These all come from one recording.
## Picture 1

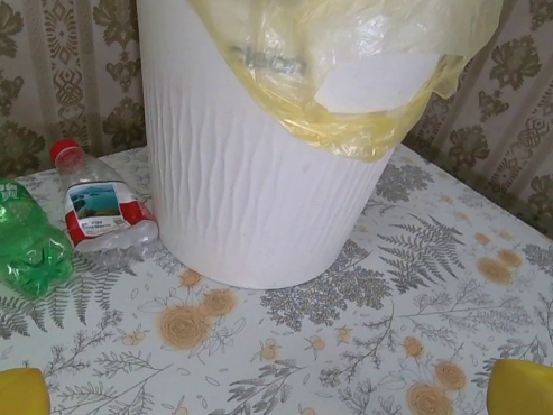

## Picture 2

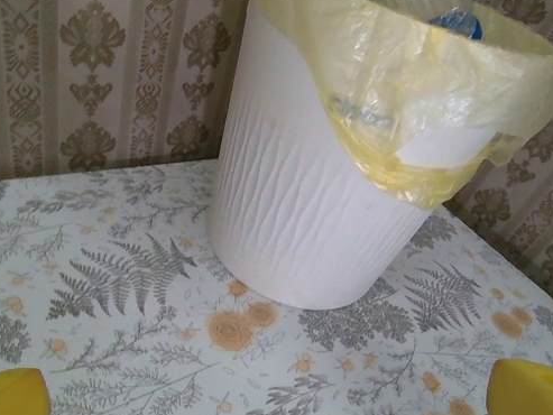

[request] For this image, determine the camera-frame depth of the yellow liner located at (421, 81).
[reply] 282 mm
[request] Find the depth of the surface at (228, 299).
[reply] 445 mm
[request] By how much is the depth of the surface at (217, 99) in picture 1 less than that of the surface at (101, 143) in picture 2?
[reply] 250 mm
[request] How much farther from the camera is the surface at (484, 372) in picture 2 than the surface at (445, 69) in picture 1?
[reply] 187 mm
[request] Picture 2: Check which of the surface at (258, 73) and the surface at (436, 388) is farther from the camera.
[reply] The surface at (436, 388)
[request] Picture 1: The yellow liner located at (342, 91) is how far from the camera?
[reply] 275 mm
